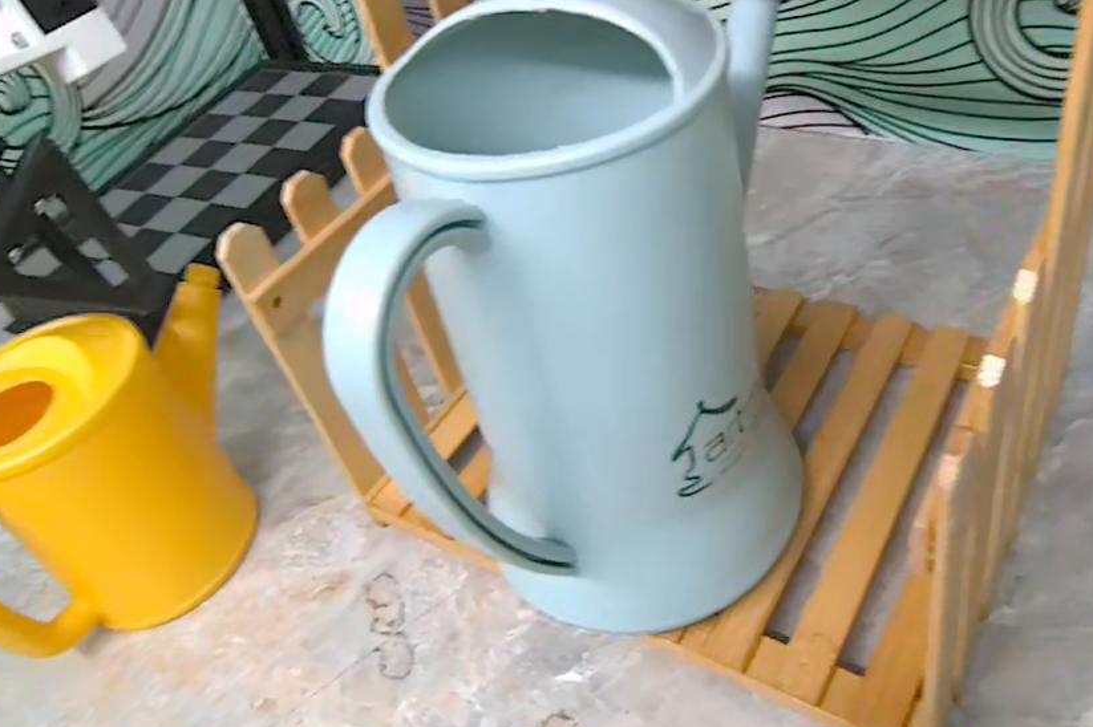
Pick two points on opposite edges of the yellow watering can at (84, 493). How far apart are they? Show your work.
Real size: about 14.2 cm
Edge pixels: (37, 328), (123, 630)
Size in the image = sqrt((123 - 37)^2 + (630 - 328)^2) = 314 px
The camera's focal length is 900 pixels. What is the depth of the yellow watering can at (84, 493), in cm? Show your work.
Distance = focal length * real size / size in the image = 900 * 14.2 / 314 = 40.7 cm
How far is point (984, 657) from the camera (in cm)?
35.6
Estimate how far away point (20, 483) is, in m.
0.385
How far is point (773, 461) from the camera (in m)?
0.372
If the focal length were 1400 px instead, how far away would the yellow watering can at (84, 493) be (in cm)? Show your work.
Distance = focal length * real size / size in the image = 1400 * 14.2 / 314 = 63.3 cm
